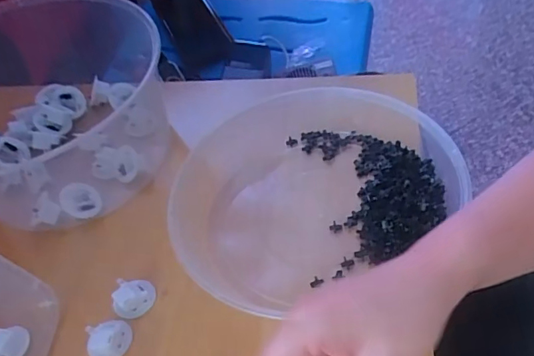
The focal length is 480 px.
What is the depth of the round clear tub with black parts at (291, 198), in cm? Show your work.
Edge pixels: (184, 267), (428, 116)
Real size ~ 24.2 cm
Size in the image = sqrt((428 - 184)**2 + (267 - 116)**2) = 287 px
Distance from the camera = focal length * real size / size in the image = 480 * 24.2 / 287 = 40.5 cm
